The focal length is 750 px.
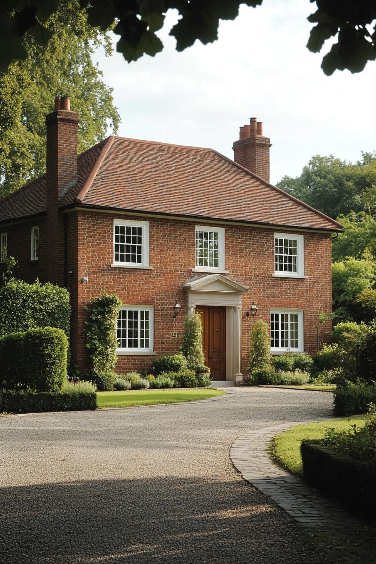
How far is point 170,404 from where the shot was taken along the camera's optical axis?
1789 cm

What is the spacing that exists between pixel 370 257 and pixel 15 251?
53.9 ft

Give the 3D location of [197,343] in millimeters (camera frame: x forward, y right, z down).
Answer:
(24688, 312, 2033)

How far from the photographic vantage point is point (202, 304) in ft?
83.3

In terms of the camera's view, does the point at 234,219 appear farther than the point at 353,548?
Yes

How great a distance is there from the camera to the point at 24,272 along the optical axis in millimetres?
26594

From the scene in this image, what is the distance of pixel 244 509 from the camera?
6.93 m

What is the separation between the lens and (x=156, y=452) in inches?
412

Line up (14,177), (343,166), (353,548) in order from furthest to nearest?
1. (343,166)
2. (14,177)
3. (353,548)

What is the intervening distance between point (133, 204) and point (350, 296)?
34.0 feet

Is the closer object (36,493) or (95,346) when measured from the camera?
(36,493)

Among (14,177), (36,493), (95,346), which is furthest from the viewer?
(14,177)

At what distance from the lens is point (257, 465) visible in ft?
30.1

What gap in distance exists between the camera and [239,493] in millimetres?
7629

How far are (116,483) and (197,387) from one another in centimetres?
1552

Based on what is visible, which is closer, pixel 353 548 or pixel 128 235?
pixel 353 548

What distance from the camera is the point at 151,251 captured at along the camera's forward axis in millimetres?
24859

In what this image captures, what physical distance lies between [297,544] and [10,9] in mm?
4303

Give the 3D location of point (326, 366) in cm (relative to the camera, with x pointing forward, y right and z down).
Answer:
(2662, 495, 303)

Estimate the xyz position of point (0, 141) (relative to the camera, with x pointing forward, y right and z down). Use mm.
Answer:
(25062, -6292, -4728)

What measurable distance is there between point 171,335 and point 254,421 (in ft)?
36.2

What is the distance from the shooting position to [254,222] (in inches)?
1043

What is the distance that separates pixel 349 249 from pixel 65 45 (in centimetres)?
1912
